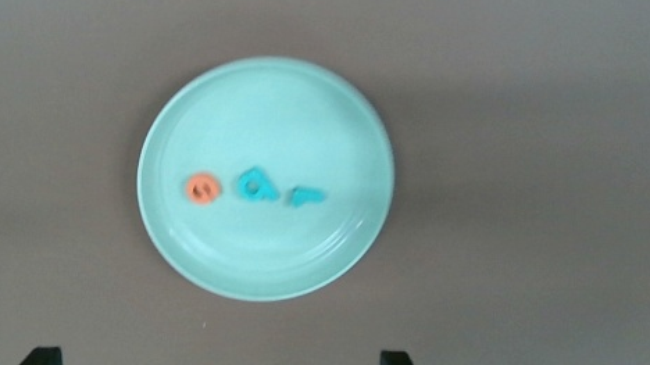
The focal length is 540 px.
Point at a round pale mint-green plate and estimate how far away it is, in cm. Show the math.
Pixel: (284, 117)
Endpoints: (138, 179), (393, 179)
Size in pixels = 393 - 138 = 255 px
True size ≈ 19.9 cm
Distance = focal length × true size / size in pixels = 540 × 19.9 / 255 = 42.1 cm
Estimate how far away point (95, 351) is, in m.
0.487
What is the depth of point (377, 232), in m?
0.433
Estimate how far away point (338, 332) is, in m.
0.493
